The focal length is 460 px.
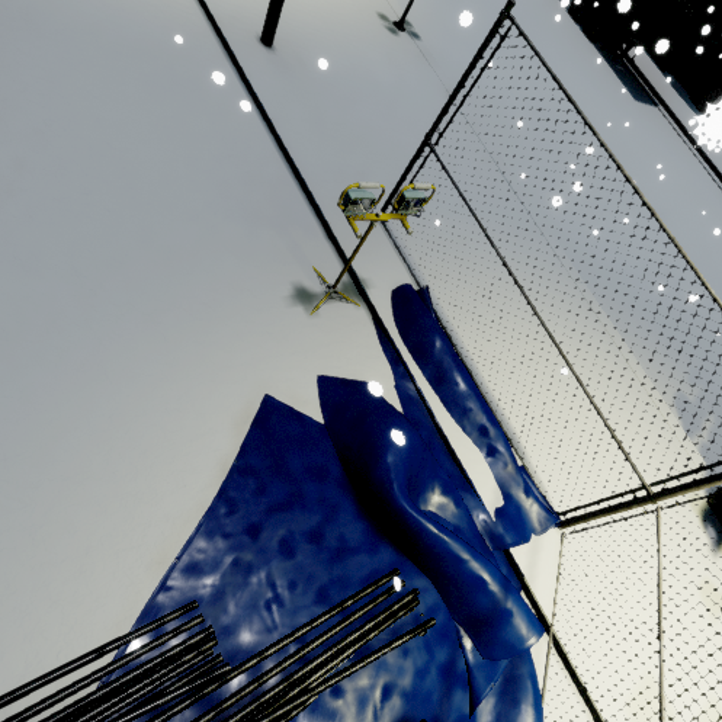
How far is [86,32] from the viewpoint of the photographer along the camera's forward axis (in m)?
6.86

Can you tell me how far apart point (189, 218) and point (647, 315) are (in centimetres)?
990

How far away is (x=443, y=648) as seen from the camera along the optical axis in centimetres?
447

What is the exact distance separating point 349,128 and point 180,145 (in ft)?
9.81

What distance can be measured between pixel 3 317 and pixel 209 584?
3.06 metres

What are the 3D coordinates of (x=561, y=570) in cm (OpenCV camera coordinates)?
(254, 265, 551)

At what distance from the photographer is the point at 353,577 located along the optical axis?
4499 millimetres

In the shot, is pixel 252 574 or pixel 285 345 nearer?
pixel 252 574

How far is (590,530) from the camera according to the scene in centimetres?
607

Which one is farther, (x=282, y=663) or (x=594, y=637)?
(x=594, y=637)

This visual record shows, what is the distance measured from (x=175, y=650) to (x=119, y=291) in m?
3.52

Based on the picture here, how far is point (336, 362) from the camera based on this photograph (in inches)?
230

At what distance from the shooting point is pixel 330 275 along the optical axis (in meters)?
6.57

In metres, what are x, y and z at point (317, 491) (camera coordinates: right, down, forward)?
(-0.45, 1.39, 4.83)

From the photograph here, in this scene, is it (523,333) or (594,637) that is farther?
(523,333)

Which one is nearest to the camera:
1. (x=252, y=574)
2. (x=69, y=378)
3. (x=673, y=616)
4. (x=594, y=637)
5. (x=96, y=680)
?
(x=96, y=680)

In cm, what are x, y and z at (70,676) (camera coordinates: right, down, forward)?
(-212, 232, 336)

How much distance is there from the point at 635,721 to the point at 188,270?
24.2 ft

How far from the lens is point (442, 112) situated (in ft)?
19.8

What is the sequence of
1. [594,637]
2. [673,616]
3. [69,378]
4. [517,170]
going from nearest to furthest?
[69,378], [594,637], [673,616], [517,170]

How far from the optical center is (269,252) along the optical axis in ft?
20.7

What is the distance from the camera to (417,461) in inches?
202

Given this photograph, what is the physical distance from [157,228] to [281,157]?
8.24 feet
